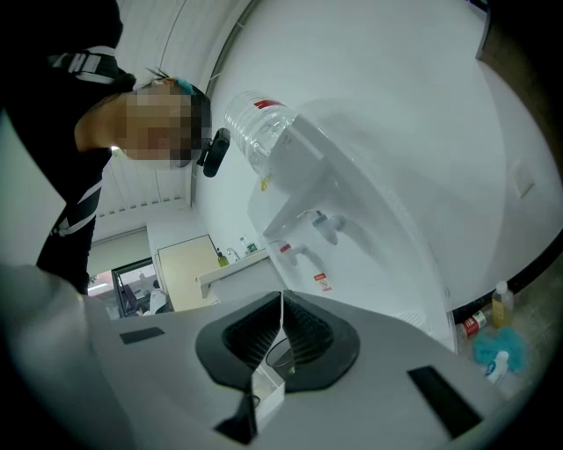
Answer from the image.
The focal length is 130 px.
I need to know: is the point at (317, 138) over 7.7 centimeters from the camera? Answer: Yes
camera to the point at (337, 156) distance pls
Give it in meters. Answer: Estimated at 0.175 meters.
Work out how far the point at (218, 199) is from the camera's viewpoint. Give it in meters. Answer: About 1.383 meters.
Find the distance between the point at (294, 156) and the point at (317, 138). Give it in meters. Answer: That's roughly 0.052 meters.
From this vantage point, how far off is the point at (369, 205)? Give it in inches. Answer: 6.5 inches from the camera.
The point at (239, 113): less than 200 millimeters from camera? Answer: No
